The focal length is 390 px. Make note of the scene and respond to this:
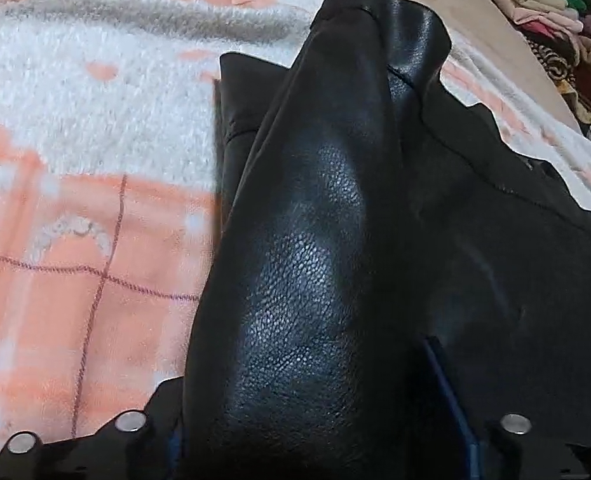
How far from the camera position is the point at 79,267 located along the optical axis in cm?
11.2

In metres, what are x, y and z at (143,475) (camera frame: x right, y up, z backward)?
(-0.031, -0.046, -0.063)

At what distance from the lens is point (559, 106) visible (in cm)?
73.4

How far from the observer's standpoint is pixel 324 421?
0.075 metres

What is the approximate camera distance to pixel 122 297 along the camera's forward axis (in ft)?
0.380

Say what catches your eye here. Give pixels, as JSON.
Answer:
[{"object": "black leather garment", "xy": [321, 254]}]

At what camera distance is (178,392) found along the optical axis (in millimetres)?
89

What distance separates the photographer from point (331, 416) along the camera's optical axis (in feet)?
0.251

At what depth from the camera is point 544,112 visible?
581 mm

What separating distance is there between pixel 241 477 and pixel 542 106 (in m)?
0.783

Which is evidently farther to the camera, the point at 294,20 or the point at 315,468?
the point at 294,20

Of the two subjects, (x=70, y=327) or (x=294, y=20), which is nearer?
(x=70, y=327)

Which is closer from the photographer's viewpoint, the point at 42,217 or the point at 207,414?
the point at 207,414

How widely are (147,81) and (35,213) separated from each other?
3.41 inches

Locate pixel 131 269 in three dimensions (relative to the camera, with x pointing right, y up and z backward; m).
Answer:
(-0.055, -0.009, -0.122)

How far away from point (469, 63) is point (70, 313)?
0.495m

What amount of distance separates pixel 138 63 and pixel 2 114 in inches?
2.89

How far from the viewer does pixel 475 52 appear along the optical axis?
461 millimetres
